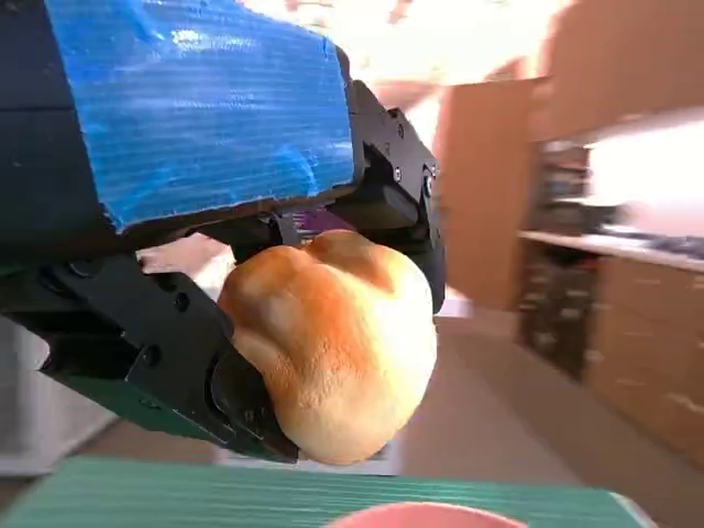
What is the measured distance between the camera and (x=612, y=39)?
2588mm

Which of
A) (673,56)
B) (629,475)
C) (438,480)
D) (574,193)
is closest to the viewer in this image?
(438,480)

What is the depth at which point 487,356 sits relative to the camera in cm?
281.3

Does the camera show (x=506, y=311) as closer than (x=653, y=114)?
No

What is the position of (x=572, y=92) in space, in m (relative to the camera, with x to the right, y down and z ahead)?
(1.515, -1.188, 2.920)

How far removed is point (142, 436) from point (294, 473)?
142.6cm

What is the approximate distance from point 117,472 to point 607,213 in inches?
119.88

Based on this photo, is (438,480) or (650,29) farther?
(650,29)

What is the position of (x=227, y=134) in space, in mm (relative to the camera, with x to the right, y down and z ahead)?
(-18, -19, 63)

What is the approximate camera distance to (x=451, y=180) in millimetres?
3499

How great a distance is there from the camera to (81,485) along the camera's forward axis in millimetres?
407

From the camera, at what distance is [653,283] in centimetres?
197.5

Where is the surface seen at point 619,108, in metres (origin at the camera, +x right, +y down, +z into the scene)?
(1.582, -0.932, 2.511)

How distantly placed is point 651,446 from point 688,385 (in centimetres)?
30.9

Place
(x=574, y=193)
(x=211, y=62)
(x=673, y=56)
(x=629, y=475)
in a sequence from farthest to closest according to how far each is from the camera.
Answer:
(x=574, y=193), (x=673, y=56), (x=629, y=475), (x=211, y=62)

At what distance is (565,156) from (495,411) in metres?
1.96

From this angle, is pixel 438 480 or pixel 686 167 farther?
pixel 686 167

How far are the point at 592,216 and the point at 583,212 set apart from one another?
70 mm

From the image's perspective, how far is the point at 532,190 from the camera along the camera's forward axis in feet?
10.42

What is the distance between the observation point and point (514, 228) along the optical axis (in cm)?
327.3

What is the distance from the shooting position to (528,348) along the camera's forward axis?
9.801 ft

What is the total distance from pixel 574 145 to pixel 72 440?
3288 mm

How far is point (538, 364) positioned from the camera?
2727 millimetres
